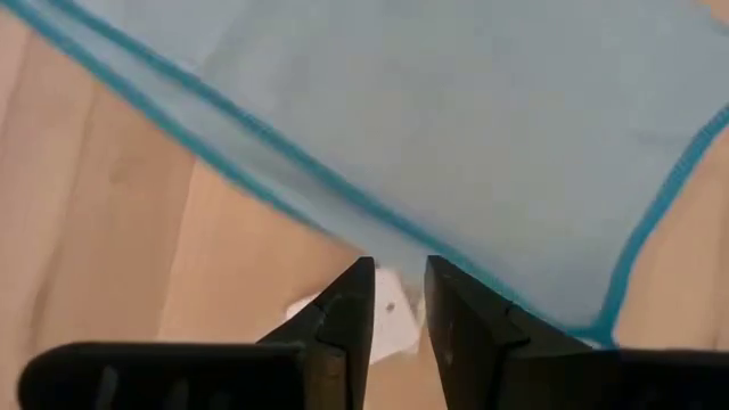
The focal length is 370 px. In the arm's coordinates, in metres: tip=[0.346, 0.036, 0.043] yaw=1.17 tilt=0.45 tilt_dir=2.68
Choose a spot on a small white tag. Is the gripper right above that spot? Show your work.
Small white tag: at (387, 313)
Where the gripper would land: (388, 264)
Offset right in the image ≈ 0.000 m
Offset up in the image ≈ -0.021 m
Image right, in the arm's axes = (cos(yaw), sin(yaw)) = (cos(1.17), sin(1.17)) = (0.390, 0.921)
Image up, in the arm's axes = (-sin(yaw), cos(yaw)) = (-0.921, 0.390)
Move = offset right · image right + offset up · image up = 0.000 · (0.390, 0.921) + (-0.021) · (-0.921, 0.390) = (0.019, -0.008) m
Goal = tip + move = (0.346, 0.036) + (0.019, -0.008) = (0.365, 0.028) m
Distance to move = √(0.019² + (-0.008)²) = 0.021 m
Lined up (within 0.02 m)? 0.021 ≥ 0.02, so no
